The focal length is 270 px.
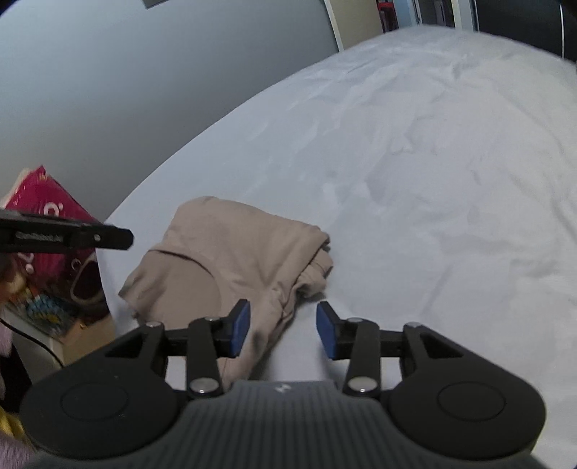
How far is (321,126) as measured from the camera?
0.419 meters

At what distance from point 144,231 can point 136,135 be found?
968 mm

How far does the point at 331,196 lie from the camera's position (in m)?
0.309

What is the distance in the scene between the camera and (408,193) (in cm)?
27.5

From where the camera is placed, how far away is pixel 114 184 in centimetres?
111.5

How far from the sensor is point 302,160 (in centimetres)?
37.4

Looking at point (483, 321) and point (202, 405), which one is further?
point (483, 321)

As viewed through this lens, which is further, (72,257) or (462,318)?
(72,257)

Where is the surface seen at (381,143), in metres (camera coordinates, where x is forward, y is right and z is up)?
(0.344, 0.134, 0.140)

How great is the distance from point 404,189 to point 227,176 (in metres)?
0.263

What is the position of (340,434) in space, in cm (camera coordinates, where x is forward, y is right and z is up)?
(4.0, 1.0, -3.5)

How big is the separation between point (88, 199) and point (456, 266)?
140.3cm

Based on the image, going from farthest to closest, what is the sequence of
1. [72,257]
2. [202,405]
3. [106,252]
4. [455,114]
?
1. [72,257]
2. [106,252]
3. [455,114]
4. [202,405]

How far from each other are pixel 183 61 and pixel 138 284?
126.4 centimetres

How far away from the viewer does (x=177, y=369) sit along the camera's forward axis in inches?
8.93

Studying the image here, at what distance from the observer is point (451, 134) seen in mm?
314

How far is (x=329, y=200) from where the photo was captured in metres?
0.305

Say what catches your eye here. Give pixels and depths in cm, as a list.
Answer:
- folded beige garment [234,253]: 25.1 cm
